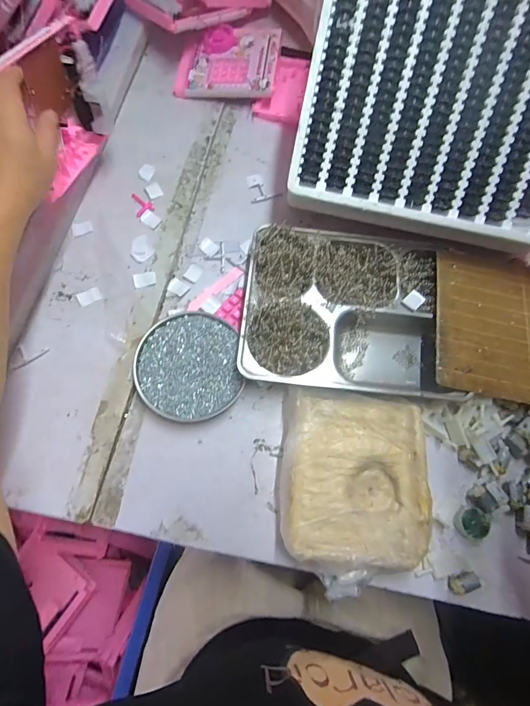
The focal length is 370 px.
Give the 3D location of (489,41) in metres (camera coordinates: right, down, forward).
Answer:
(0.243, -0.338, 0.398)

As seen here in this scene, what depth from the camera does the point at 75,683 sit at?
2.223 feet

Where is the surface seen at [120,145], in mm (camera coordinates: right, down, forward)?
(-220, -315, 558)

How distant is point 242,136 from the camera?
594 millimetres

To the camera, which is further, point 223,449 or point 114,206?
point 114,206

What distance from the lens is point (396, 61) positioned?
1.351 ft

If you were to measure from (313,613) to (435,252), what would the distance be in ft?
1.589

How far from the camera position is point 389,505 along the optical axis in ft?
1.362

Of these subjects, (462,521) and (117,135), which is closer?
(462,521)

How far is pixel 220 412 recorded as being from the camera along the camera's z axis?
452mm

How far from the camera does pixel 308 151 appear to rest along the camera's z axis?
1.465 ft

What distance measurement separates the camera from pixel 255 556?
0.406 meters

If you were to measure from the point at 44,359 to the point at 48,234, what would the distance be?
0.549 feet

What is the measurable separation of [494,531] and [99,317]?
548 mm

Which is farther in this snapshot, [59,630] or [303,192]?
[59,630]

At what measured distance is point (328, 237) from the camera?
492 millimetres

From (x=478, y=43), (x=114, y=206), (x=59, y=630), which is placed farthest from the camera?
(x=59, y=630)

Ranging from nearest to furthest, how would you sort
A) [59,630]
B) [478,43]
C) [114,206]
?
[478,43]
[114,206]
[59,630]

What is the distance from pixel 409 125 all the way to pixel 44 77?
412 millimetres

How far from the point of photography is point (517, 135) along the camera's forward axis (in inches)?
16.61

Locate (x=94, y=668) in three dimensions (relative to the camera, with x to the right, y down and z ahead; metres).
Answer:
(-0.329, 0.610, 0.708)

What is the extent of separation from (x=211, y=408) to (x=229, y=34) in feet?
1.966

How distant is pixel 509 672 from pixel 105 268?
3.117ft
